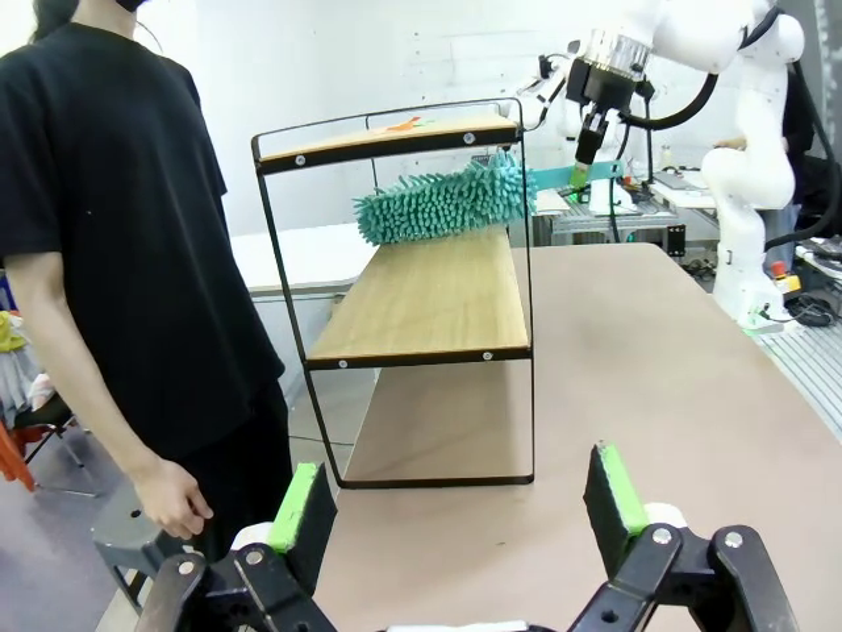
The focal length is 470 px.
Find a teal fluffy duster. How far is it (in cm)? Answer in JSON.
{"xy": [437, 204], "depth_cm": 68.5}
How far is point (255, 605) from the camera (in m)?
0.088
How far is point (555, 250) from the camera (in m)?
1.117
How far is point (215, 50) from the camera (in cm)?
172.3
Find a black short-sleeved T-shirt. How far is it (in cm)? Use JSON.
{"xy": [112, 184], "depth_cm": 44.2}
